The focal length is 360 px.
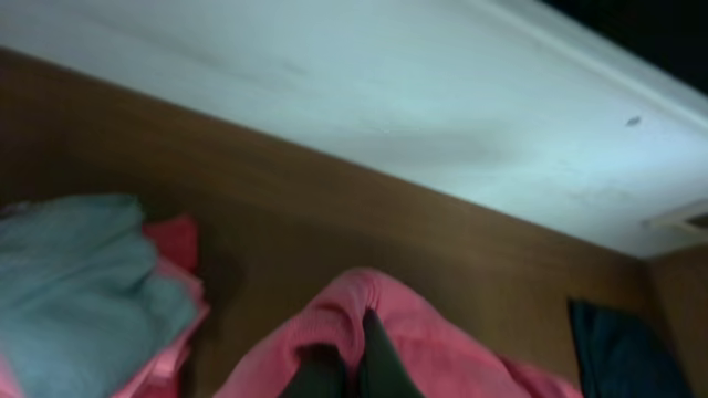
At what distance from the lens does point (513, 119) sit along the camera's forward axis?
591mm

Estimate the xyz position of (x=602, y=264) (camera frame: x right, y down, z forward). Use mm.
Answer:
(635, 167, 914)

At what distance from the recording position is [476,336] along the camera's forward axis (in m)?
0.66

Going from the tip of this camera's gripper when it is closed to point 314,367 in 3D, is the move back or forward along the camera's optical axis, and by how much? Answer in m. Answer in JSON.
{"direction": "back", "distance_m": 0.032}

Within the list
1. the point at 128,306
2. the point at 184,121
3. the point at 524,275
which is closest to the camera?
the point at 128,306

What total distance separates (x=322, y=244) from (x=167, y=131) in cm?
31.9

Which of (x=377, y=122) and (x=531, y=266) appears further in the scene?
(x=531, y=266)

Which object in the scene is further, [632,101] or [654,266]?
[654,266]

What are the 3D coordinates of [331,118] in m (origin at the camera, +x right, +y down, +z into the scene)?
(-0.041, -0.140, 0.623)

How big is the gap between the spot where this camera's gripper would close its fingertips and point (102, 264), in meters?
0.39

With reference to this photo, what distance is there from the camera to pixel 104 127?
1.805 ft

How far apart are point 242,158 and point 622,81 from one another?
1.960 ft

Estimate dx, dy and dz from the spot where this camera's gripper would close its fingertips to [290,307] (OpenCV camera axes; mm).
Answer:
(-97, 130, 450)

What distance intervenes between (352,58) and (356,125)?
14.0 centimetres

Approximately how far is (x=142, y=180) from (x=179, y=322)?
24.8cm

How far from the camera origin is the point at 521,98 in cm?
55.1

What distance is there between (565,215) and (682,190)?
0.21m

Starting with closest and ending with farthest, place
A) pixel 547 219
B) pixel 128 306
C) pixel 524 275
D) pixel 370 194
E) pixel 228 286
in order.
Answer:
pixel 128 306, pixel 228 286, pixel 370 194, pixel 524 275, pixel 547 219

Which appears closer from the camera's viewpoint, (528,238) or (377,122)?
(377,122)

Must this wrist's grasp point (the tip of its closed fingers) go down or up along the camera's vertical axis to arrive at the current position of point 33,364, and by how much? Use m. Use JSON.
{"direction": "down", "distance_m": 0.115}

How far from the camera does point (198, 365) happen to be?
1.518 feet

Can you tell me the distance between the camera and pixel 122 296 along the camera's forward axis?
37.8cm

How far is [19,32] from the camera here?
1.708 ft

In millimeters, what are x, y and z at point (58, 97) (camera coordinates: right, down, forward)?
(-453, -156, 542)

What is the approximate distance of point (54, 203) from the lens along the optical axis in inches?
16.19

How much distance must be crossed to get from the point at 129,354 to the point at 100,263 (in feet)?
0.33

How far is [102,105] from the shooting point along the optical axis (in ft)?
1.85
